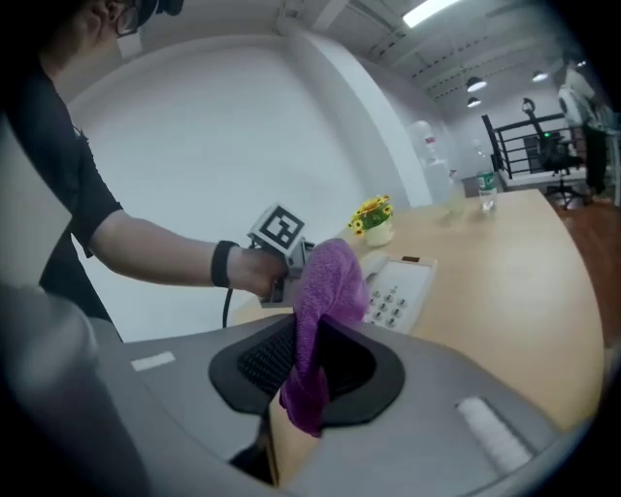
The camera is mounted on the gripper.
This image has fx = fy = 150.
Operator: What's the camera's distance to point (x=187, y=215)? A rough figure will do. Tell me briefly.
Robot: Depth: 578 mm.
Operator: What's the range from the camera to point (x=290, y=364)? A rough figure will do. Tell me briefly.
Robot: Roughly 90 mm from the viewpoint.
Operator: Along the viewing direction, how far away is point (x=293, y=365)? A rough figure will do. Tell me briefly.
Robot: Approximately 92 mm.
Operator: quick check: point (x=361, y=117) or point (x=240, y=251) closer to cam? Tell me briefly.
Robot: Closer: point (x=240, y=251)
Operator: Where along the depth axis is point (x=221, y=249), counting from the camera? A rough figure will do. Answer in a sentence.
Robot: Point (x=221, y=249) sits about 195 mm away.
